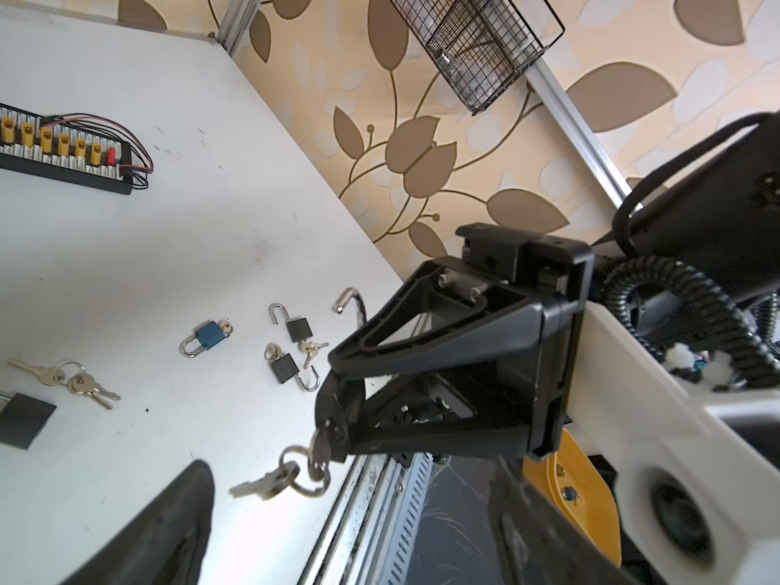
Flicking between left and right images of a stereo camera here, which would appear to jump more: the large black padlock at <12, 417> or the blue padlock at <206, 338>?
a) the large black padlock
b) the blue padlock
a

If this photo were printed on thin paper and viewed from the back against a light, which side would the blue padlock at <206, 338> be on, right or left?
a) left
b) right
b

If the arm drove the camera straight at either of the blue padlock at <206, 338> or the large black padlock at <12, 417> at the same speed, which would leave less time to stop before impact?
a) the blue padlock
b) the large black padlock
b

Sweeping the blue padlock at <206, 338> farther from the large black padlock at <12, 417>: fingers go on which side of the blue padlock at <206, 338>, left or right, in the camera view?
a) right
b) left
b

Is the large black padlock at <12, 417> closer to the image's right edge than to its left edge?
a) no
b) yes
a

